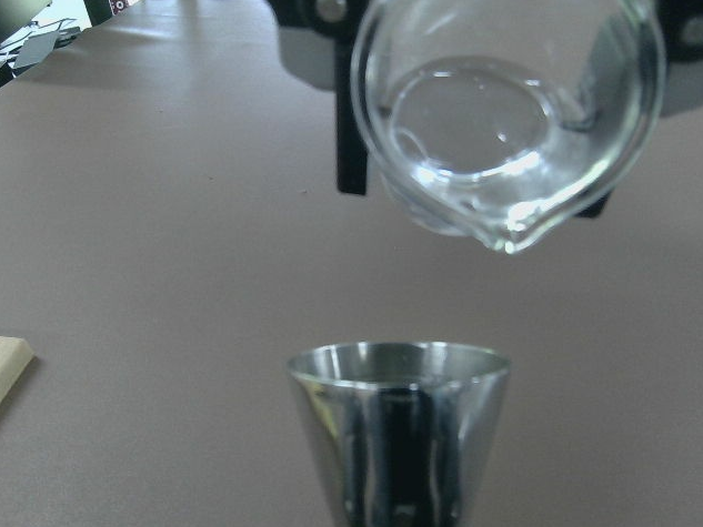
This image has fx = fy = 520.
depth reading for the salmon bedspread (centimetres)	Not in this picture
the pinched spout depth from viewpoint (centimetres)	10
